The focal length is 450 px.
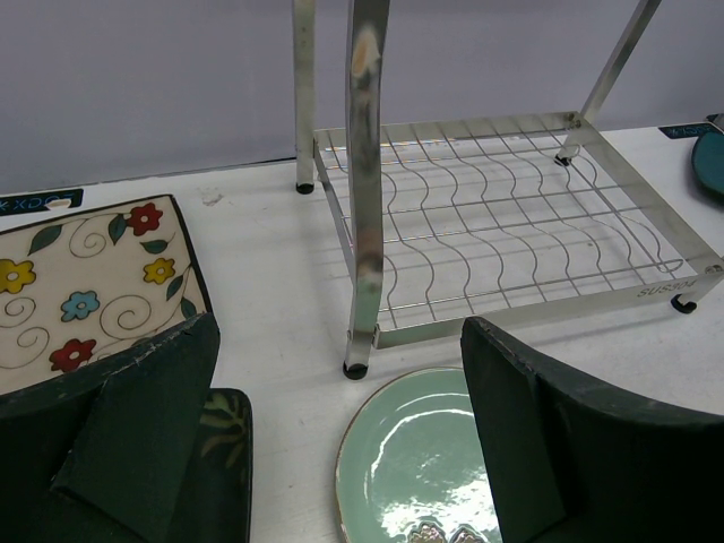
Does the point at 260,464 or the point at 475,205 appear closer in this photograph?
the point at 260,464

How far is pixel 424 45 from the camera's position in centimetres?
56.1

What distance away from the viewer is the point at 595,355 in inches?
17.57

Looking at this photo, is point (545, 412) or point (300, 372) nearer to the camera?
point (545, 412)

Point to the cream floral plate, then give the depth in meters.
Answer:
(92,284), 0.448 meters

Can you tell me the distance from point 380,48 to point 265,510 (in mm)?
331

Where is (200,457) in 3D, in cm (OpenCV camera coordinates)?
(-11.7, 14.0, 33.9)

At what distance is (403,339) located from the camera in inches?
15.01

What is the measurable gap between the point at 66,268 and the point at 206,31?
0.963ft

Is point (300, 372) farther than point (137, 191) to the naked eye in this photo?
No

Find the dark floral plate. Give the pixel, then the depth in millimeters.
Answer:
(224,434), 352 millimeters

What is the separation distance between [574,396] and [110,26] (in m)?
0.542

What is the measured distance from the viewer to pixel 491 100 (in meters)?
0.648

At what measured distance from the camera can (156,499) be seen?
0.352 ft

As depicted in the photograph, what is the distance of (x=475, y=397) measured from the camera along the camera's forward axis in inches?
5.22

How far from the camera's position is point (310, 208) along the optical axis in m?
0.550

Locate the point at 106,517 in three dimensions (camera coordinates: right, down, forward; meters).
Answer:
(-0.049, 0.048, 0.087)

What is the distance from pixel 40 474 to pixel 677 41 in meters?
0.854

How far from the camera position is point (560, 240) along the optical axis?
1.793 ft
